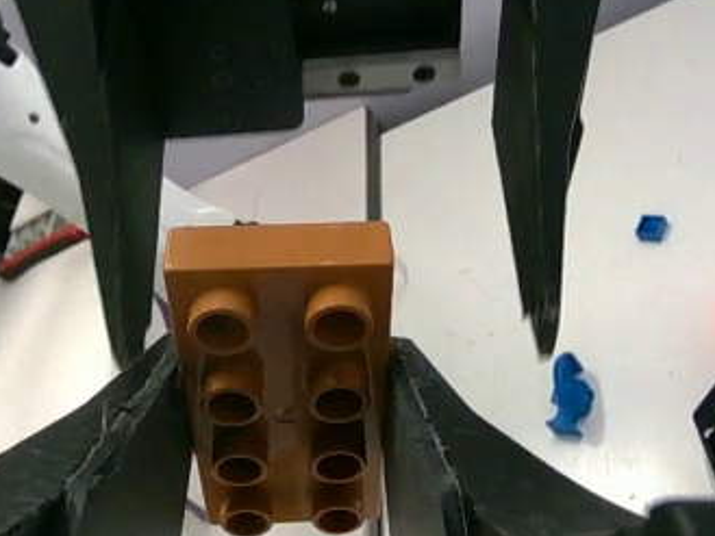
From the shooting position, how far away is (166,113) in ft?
0.72

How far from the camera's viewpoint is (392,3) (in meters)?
0.22

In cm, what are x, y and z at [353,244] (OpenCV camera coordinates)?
(-0.1, -0.3, 11.7)

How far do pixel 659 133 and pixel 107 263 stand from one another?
0.55m

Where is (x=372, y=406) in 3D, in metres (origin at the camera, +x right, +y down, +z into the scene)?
(0.002, 0.021, 0.131)

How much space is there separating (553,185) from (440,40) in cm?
6.9

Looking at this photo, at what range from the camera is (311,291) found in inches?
4.64

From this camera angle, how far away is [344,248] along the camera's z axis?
11.7 cm

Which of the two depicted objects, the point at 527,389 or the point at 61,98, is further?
the point at 527,389

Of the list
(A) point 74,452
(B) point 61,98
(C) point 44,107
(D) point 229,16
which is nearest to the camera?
(A) point 74,452

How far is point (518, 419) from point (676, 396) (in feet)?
0.33

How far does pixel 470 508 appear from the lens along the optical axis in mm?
76

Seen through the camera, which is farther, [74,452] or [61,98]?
[61,98]

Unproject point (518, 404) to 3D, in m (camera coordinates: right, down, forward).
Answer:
(0.106, 0.090, 0.572)

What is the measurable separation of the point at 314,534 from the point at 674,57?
0.46 meters

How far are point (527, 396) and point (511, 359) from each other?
0.03m

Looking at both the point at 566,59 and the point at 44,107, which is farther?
the point at 44,107

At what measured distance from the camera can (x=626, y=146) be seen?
0.65 metres

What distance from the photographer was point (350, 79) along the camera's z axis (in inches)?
8.98

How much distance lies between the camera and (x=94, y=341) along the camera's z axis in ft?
2.95

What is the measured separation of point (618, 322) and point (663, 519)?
55.5 centimetres

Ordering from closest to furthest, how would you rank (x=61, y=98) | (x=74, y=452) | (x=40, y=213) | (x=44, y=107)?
(x=74, y=452), (x=61, y=98), (x=44, y=107), (x=40, y=213)

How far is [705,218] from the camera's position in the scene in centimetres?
57.7
